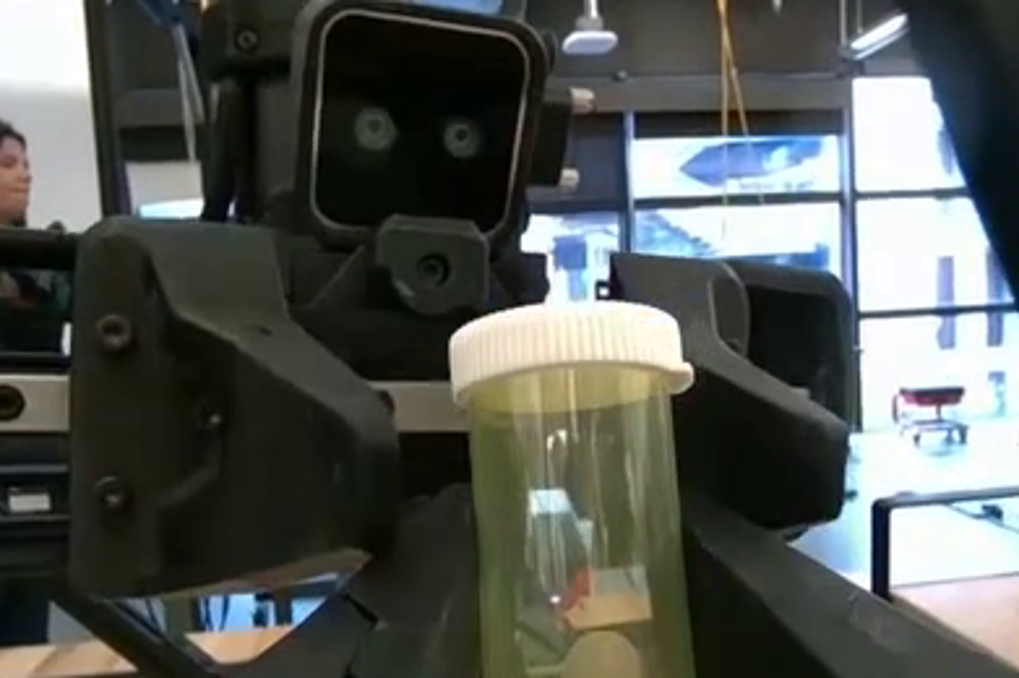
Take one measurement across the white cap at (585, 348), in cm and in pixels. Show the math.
Physical span ≈ 2.5 cm
Opposite edges: (449, 353), (681, 345)
Apparent span = √((681 − 449)² + (353 − 345)²) = 232 px
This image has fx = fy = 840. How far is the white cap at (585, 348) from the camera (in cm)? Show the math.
Depth = focal length × physical span ÷ apparent span = 840 × 2.5 ÷ 232 = 9.1 cm
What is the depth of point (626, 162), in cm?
403.4
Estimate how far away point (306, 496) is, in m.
0.089
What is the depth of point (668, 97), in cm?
395.7
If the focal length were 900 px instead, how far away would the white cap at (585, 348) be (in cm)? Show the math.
Depth = focal length × physical span ÷ apparent span = 900 × 2.5 ÷ 232 = 9.7 cm
